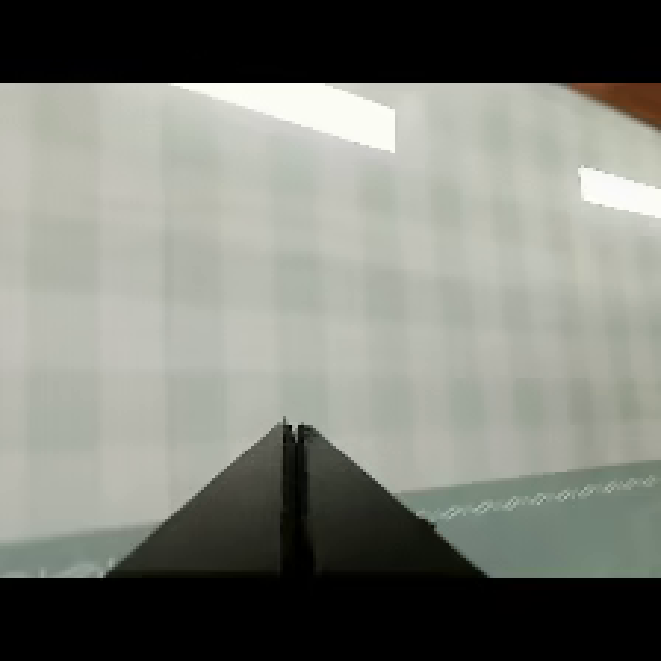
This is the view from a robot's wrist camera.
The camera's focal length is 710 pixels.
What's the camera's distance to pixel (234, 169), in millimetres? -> 445 mm
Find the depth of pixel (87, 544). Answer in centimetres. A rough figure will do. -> 36 cm
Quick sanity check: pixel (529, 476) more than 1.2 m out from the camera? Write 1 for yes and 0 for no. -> 0
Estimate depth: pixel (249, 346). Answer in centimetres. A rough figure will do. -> 44 cm
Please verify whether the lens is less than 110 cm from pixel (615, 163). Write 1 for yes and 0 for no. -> 1
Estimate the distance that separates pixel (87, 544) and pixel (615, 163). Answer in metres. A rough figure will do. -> 0.63 m
